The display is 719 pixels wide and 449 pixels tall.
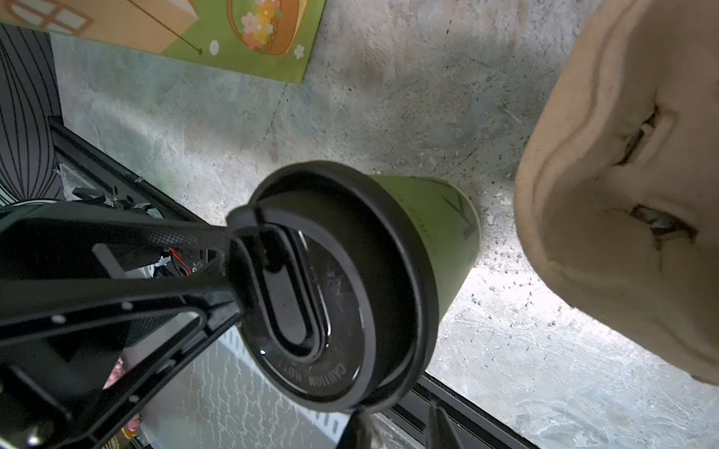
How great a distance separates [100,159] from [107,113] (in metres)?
0.078

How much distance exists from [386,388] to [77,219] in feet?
0.453

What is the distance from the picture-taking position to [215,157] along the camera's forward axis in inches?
12.96

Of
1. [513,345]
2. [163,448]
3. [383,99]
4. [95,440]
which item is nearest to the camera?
[95,440]

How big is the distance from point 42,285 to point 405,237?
4.19 inches

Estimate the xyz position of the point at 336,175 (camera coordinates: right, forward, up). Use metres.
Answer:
(-0.006, 0.100, 0.014)

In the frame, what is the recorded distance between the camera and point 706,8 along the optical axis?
0.078 meters

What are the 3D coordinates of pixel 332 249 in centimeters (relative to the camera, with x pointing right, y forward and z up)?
(-0.7, 9.0, -0.7)

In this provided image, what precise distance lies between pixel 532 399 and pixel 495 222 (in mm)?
107

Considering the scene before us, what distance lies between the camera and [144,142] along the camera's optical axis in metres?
0.403

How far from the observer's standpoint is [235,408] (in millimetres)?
406

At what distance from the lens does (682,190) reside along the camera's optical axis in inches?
4.16

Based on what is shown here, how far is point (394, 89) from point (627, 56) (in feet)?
0.446

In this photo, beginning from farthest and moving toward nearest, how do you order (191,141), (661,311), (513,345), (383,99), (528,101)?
(191,141), (383,99), (513,345), (528,101), (661,311)

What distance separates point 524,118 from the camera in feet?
0.532

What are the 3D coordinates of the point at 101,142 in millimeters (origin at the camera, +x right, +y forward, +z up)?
(-332, 470, 99)

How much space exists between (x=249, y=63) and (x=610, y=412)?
283 mm

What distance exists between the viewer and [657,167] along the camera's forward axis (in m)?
0.109

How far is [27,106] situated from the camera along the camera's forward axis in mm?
539

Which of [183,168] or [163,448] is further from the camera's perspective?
[163,448]

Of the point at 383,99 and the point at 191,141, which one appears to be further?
the point at 191,141

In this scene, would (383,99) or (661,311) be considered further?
(383,99)

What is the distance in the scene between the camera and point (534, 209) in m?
0.103
